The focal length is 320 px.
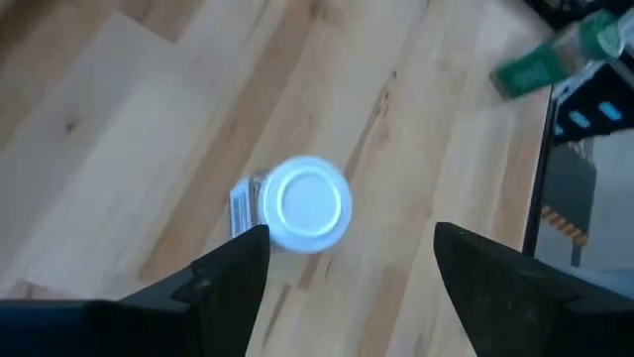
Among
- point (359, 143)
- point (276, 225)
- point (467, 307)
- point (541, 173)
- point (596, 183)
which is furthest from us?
point (596, 183)

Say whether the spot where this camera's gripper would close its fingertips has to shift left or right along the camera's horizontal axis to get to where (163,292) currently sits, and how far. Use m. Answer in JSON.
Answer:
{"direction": "left", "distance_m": 0.040}

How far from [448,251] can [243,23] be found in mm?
248

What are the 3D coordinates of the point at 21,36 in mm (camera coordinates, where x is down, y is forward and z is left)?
(-91, 200, 187)

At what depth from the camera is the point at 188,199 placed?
22.7 centimetres

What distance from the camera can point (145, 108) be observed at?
224 mm

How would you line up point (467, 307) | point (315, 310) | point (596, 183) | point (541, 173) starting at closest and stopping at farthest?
1. point (467, 307)
2. point (315, 310)
3. point (541, 173)
4. point (596, 183)

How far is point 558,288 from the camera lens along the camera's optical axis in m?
0.061

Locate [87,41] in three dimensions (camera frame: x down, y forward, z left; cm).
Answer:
(-9.5, 21.5, 15.7)

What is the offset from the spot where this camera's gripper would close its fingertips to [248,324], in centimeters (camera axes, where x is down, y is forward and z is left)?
(1.9, -2.5, 2.9)

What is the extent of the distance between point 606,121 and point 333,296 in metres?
0.597

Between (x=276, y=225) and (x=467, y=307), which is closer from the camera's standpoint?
(x=467, y=307)

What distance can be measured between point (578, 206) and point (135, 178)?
2145 millimetres

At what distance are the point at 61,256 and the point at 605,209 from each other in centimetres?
238.1

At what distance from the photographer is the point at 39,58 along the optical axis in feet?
0.664

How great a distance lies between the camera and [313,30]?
0.290m

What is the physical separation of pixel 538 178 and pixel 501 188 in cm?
6.9

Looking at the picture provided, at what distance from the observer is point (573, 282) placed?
0.064 meters

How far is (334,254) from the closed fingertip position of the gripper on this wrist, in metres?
0.164

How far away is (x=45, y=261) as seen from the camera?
18.9 centimetres

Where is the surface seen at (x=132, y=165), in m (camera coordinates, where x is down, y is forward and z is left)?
(-0.011, 0.216, 0.127)

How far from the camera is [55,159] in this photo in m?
0.198

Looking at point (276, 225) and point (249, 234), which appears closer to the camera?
point (249, 234)

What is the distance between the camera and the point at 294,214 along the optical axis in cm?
14.6

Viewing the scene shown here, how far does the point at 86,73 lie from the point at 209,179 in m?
0.105

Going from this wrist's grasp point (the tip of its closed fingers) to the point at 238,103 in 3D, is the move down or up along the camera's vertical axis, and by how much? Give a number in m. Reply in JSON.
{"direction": "up", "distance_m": 0.080}

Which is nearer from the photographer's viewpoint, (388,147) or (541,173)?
(388,147)
